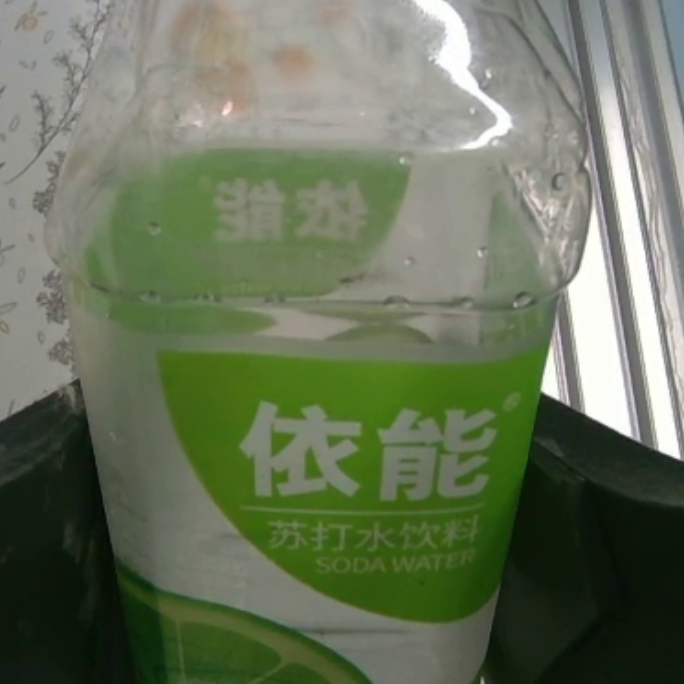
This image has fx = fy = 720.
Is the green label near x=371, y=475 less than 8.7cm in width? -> yes
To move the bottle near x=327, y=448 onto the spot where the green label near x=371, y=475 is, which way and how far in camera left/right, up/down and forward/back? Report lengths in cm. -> 0.5cm right, 0.3cm down, 0.1cm forward
